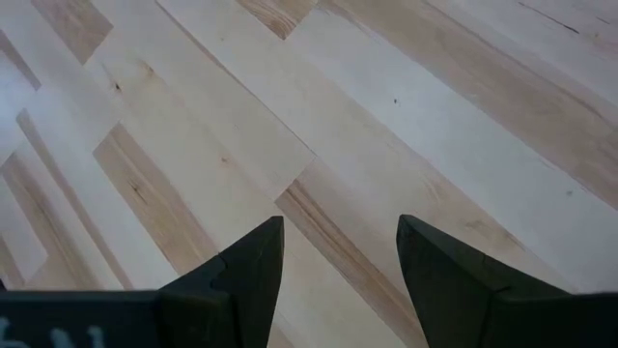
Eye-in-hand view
**Question:** How far away does the spot at pixel (316, 34) sit from the point where this was shot? Round it.
**Answer:** 23 centimeters

**Question:** How far away does the spot at pixel (363, 75) sit from the point where this was shot? Round it.
**Answer:** 22 centimeters

**Question:** How far away does the spot at pixel (543, 68) sit from the point where this was shot? Round it.
**Answer:** 19 centimeters

**Question:** How far away does the spot at pixel (513, 162) sit from the point where this was shot? Round it.
**Answer:** 18 centimeters

**Question:** How far away does the spot at pixel (216, 170) sit from the point where this was shot? Round it.
**Answer:** 24 centimeters

**Question:** How far away does the spot at pixel (440, 303) sit from the point where this was shot? Round it.
**Answer:** 8 centimeters

**Question:** i need the depth for the spot at pixel (328, 246)
Round it.
**Answer:** 21 centimeters

**Question:** What is the direct line distance between the spot at pixel (216, 170) and the spot at pixel (543, 68)? Round it.
**Answer:** 22 centimeters

